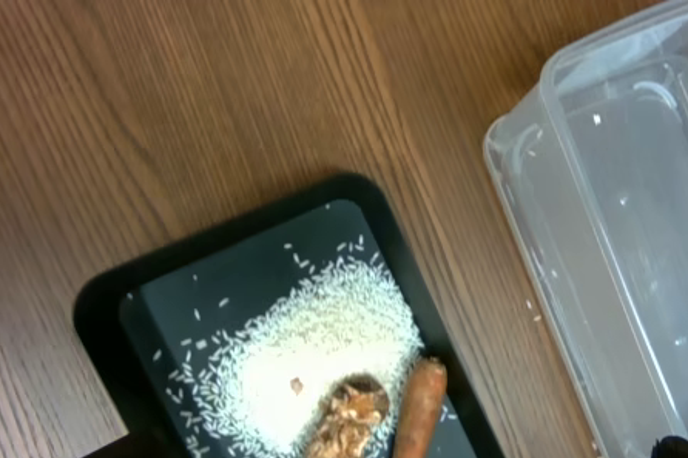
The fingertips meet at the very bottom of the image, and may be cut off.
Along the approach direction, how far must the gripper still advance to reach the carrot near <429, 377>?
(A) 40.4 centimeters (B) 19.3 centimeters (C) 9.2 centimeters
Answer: (B) 19.3 centimeters
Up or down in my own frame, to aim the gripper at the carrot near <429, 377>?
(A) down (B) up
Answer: (A) down
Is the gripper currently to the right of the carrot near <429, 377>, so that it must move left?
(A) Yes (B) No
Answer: (B) No
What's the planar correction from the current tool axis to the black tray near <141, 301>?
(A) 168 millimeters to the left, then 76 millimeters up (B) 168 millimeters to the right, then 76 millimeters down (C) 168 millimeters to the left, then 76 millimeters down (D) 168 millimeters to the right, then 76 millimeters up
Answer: (C) 168 millimeters to the left, then 76 millimeters down
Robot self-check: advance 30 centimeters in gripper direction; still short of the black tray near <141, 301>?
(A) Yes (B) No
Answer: (B) No
